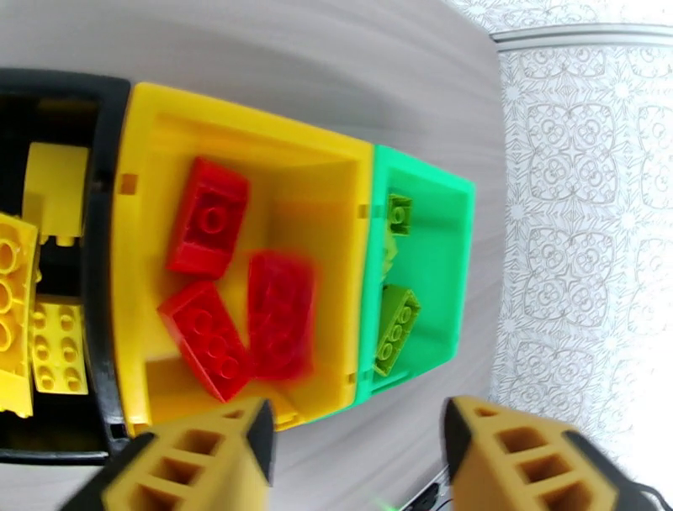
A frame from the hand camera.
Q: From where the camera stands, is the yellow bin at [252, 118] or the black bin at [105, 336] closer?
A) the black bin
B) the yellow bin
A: A
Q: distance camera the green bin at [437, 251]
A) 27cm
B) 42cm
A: A
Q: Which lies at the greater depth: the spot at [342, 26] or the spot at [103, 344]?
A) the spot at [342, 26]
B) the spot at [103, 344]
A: A
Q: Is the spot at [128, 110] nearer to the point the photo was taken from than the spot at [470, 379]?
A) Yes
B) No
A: A
